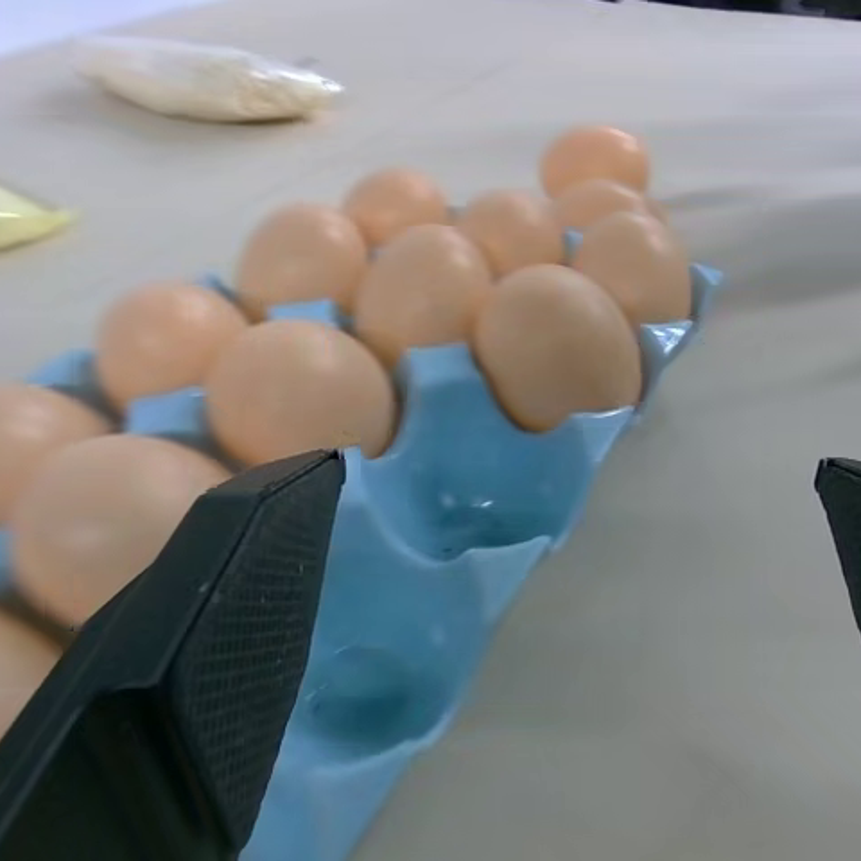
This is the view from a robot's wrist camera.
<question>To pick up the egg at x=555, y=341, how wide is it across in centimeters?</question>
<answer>4.0 centimeters</answer>
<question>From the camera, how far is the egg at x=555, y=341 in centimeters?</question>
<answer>17.3 centimeters</answer>
